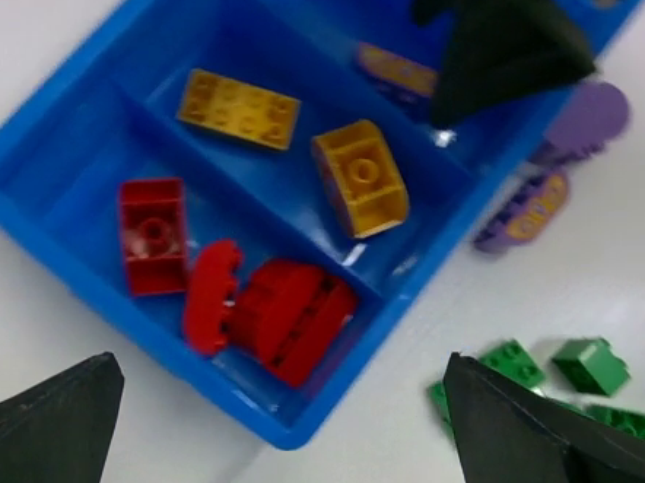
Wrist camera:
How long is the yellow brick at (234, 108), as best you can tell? About 6.6 cm.
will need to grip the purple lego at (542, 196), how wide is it About 2.7 cm.
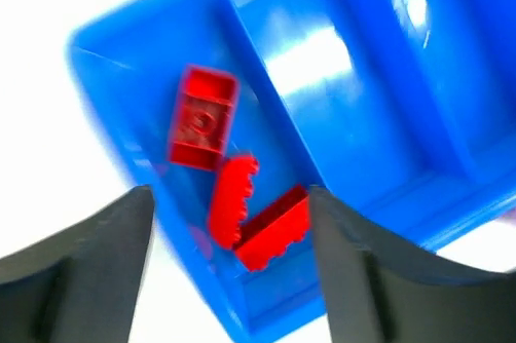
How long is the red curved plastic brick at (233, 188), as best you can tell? About 6.1 cm.
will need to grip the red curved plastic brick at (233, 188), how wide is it About 2.1 cm.
